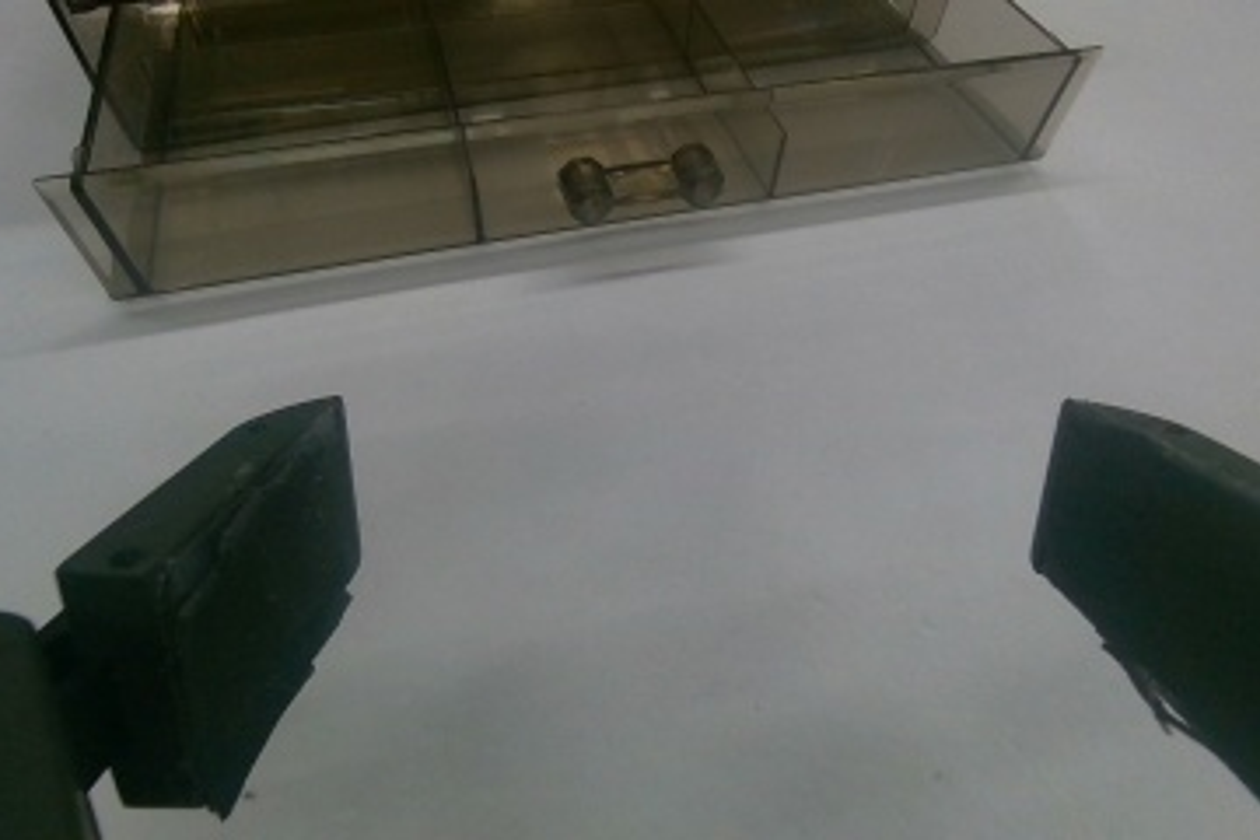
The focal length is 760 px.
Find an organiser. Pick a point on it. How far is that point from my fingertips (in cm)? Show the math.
Where the fingertips would meet: at (680, 470), depth: about 11.4 cm
Organiser: at (292, 85), depth: about 21.1 cm
Ahead = object depth - fingertip depth = 21.1 - 11.4 = 9.7 cm
Right of the fingertips: about -10.0 cm
Down from the fingertips: about -10.1 cm
Total distance = sqrt(ahead^2 + right^2 + down^2) = sqrt(9.7^2 + (-10.0)^2 + (-10.1)^2) = 17.2 cm
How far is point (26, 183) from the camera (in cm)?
19.1
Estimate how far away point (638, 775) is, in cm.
11.4
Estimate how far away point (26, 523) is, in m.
0.14
